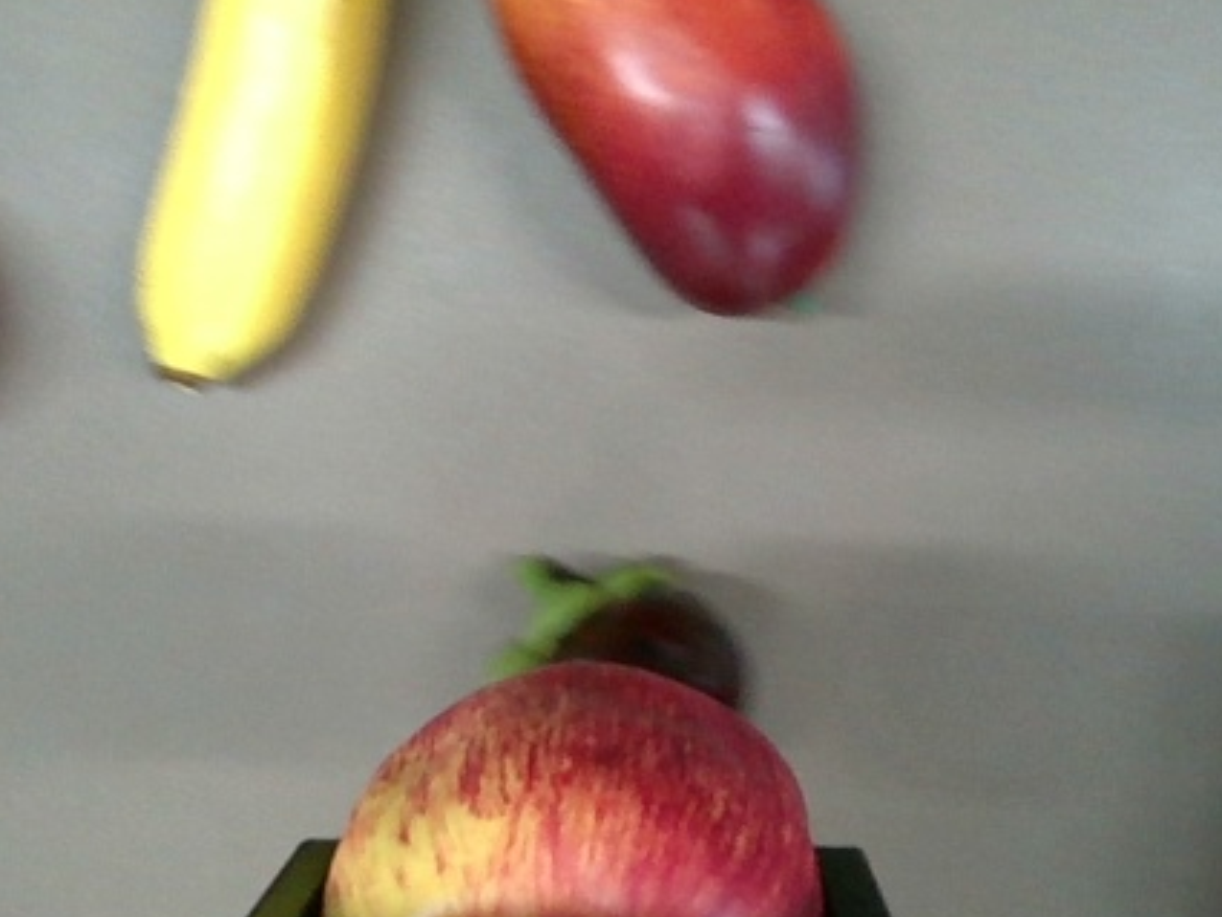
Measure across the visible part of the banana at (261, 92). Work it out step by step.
Physical size ≈ 4.2 cm
Endpoints: (182, 82), (370, 108)
Apparent size = √((370 − 182)² + (108 − 82)²) = 190 px
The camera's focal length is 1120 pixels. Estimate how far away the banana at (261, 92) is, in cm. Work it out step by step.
Distance = focal length × physical size ÷ apparent size = 1120 × 4.2 ÷ 190 = 24.8 cm
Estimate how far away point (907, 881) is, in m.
0.327
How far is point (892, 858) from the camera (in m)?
0.326
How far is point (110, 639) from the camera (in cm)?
32.0
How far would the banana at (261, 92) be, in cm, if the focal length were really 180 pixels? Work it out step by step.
Distance = focal length × physical size ÷ apparent size = 180 × 4.2 ÷ 190 = 4.0 cm
